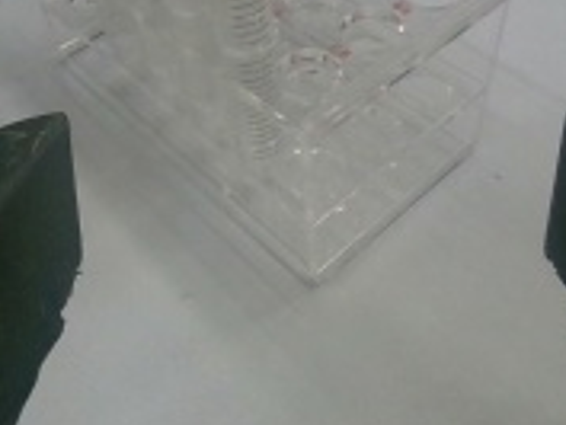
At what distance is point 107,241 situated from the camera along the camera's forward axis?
9.25 inches

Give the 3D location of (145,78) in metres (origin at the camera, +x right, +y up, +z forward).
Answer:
(-0.049, 0.048, 0.244)

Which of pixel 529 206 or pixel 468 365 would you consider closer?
pixel 468 365

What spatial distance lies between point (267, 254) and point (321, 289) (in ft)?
0.072

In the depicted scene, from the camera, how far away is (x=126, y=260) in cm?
23.0

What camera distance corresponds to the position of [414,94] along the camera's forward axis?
0.770ft

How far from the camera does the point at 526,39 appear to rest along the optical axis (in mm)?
281

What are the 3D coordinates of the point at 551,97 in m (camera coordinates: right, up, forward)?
(0.101, 0.044, 0.262)

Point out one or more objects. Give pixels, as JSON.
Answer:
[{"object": "clear rack", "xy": [356, 100]}]

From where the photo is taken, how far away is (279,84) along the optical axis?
0.589 feet

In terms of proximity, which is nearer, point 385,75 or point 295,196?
point 385,75

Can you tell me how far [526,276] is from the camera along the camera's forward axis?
8.64 inches

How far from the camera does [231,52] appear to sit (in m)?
0.183

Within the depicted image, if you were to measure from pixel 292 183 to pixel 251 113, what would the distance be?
23 millimetres

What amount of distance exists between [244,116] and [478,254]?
0.088 m

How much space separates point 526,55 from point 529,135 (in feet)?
0.140

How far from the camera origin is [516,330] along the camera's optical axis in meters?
0.210

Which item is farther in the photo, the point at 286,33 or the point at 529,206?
the point at 529,206
